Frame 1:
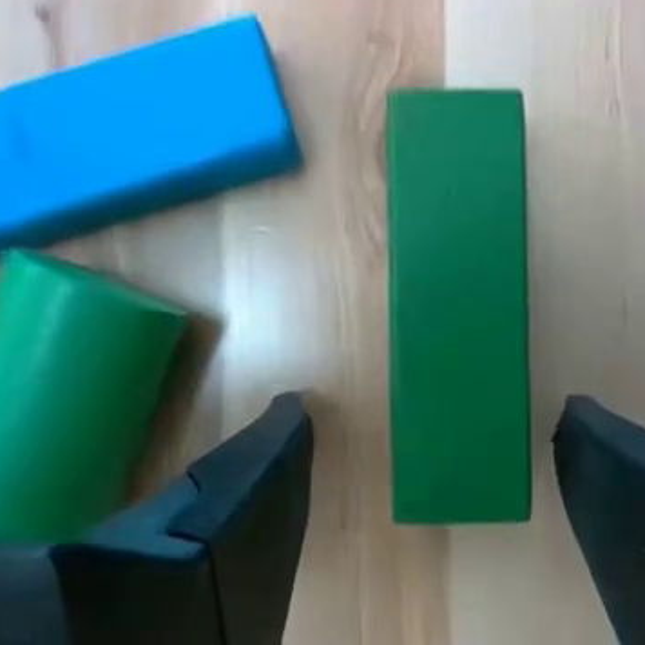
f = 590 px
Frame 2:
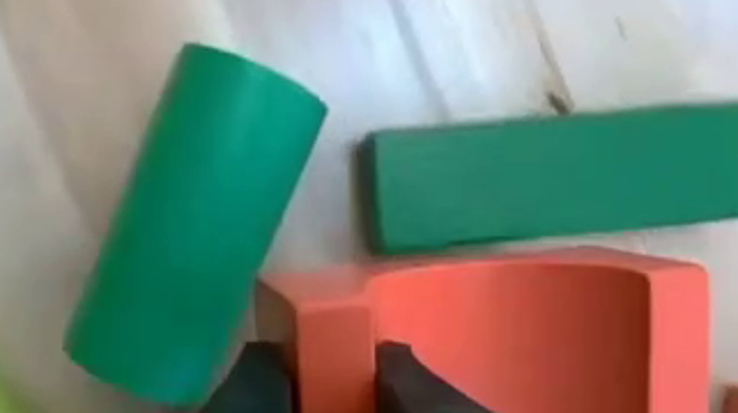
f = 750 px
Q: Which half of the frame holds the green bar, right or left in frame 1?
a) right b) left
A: b
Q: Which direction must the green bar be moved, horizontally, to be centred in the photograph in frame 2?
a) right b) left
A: b
